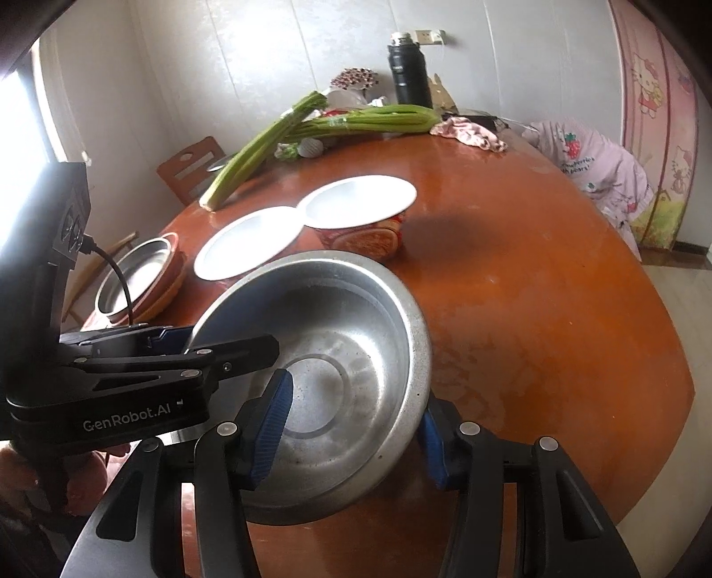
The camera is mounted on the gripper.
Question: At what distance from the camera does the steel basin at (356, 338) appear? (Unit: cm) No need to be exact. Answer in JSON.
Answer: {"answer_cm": 16}

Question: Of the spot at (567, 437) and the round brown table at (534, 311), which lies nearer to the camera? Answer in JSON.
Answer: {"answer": "spot at (567, 437)"}

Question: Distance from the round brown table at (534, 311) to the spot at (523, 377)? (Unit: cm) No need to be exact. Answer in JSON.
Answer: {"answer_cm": 6}

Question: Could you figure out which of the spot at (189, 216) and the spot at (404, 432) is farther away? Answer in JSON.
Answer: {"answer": "spot at (189, 216)"}

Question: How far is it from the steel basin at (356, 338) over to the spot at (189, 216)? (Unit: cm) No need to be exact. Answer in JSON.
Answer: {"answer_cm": 58}

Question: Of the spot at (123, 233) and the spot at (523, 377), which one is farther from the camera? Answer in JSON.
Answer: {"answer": "spot at (123, 233)"}

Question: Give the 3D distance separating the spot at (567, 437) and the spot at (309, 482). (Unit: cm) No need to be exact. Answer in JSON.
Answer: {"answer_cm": 15}

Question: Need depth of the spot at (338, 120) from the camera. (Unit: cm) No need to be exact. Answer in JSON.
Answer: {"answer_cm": 53}

